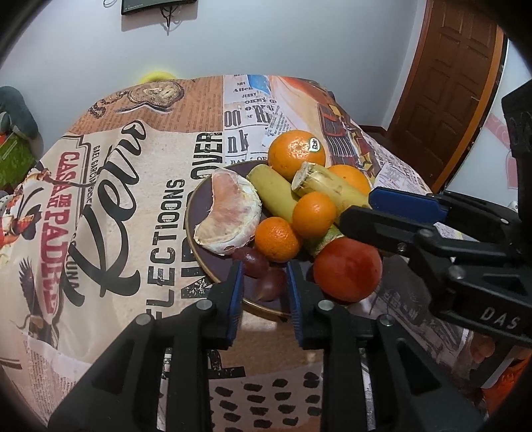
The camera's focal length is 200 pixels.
Suppose a camera move to centre the tomato near (348, 267) is too large. Which side of centre will the tomato near (348, 267) end up on, right or left?
a) left b) right
a) left
Which side edge, right or left, could the printed newspaper-style cloth near (95, 249) reach with the shorter sideways trip?
a) right b) left
b) left
Taking x to grow rightward, would the offset dx = x_centre - x_object for the tomato near (348, 267) be positive or negative?
a) positive b) negative
b) negative
To tow the printed newspaper-style cloth near (95, 249) toward the nearer side edge of the picture, do you pull it right?
a) no b) yes
a) no
